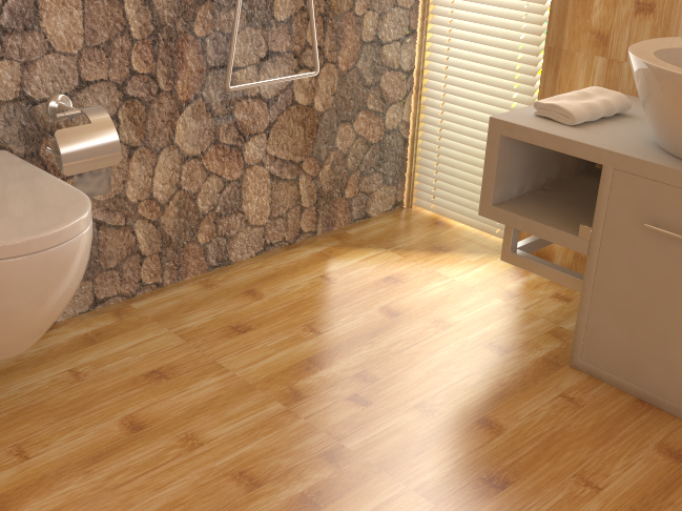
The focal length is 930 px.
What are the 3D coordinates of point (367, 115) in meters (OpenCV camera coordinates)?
(0.08, -0.45, 2.98)

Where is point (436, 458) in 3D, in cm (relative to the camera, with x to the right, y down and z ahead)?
(20, 43, 199)

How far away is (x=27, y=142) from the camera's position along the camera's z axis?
217cm

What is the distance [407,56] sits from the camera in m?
3.02

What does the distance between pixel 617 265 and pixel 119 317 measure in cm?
128

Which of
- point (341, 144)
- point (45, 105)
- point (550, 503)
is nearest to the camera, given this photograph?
point (550, 503)

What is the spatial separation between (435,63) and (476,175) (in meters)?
0.39

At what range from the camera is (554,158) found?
2555mm

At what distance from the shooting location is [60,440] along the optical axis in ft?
6.48

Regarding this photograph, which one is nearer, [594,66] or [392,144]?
[594,66]

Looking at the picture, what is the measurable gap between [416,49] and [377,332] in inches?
41.5

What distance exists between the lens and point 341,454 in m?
1.98

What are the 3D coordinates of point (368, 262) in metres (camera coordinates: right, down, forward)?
(0.08, 0.02, 2.88)

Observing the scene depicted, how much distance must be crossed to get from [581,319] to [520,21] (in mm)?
972

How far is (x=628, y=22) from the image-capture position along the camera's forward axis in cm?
255

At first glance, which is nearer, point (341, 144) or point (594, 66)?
point (594, 66)

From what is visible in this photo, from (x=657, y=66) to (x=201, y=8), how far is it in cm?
113

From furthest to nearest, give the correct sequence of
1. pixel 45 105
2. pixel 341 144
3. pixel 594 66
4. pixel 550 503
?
pixel 341 144 > pixel 594 66 > pixel 45 105 > pixel 550 503

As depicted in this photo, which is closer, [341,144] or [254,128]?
[254,128]

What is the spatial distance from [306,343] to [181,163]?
597 millimetres

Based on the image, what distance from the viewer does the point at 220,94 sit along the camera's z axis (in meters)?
2.53

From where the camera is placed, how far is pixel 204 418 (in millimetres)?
2075

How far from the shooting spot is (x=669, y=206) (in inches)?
81.0
